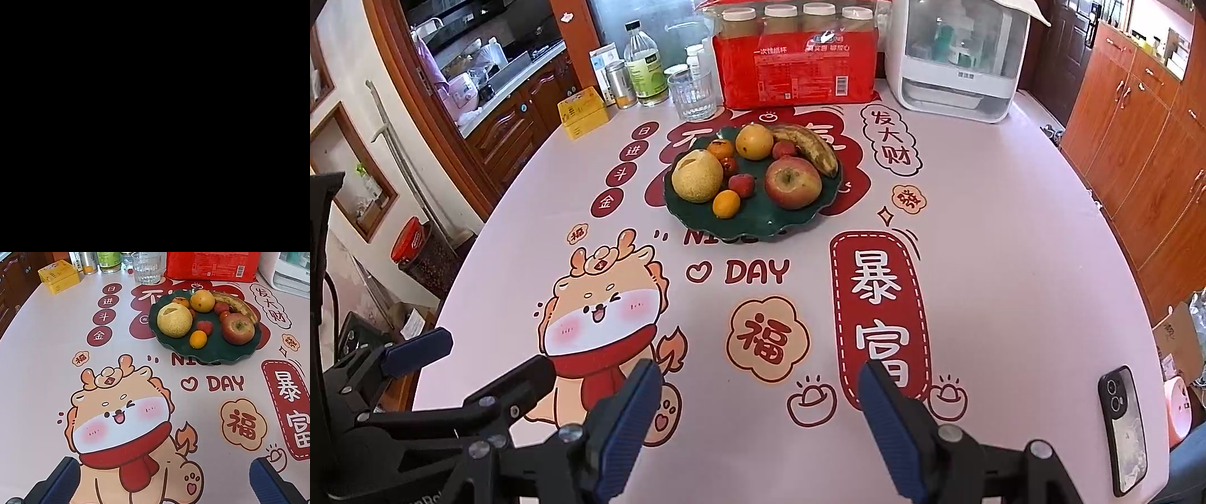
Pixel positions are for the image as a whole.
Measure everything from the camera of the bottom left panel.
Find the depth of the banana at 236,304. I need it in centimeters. about 43.3 cm
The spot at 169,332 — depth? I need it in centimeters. about 39.2 cm
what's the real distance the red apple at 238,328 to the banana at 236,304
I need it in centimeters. about 9.5 cm
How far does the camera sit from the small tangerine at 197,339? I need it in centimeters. about 38.4 cm
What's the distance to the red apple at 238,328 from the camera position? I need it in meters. about 0.374 m
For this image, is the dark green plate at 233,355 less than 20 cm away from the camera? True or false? false
